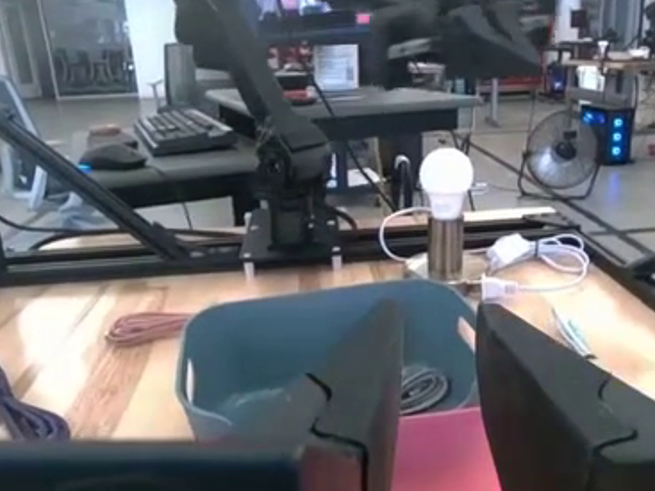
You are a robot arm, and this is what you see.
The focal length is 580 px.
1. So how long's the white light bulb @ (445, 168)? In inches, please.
2.9 in
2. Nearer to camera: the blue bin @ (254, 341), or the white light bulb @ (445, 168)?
The blue bin
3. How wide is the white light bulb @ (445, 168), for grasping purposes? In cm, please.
5.3 cm
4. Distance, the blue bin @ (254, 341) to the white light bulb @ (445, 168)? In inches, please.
10.6 in
